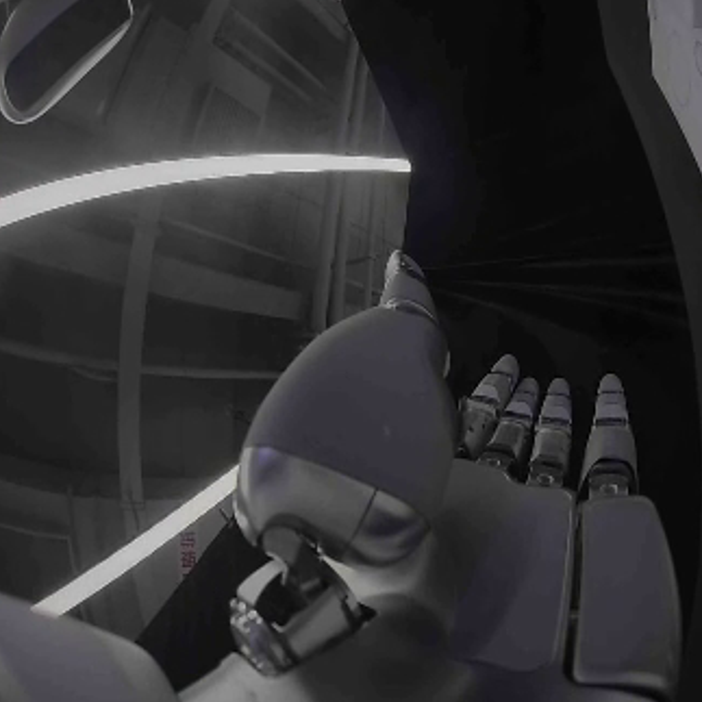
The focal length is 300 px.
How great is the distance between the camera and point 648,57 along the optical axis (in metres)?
0.14

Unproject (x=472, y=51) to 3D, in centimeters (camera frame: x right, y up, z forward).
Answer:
(45.3, 97.3, 86.7)

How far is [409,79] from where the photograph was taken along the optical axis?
112.1 cm

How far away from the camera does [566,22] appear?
57.8cm

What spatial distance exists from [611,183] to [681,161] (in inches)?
37.68

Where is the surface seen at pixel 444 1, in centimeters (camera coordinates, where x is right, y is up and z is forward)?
(29.7, 105.4, 75.1)

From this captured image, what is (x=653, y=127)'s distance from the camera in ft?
0.63

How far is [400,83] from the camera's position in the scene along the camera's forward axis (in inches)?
45.82

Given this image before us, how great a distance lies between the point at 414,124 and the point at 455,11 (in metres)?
0.57

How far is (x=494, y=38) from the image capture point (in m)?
0.78

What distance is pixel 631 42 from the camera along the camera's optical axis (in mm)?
174

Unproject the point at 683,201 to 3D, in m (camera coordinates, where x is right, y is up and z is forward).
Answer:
(0.335, 0.110, 0.156)

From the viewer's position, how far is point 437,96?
3.707 ft

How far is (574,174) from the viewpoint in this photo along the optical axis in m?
0.86

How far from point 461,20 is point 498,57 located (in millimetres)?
200
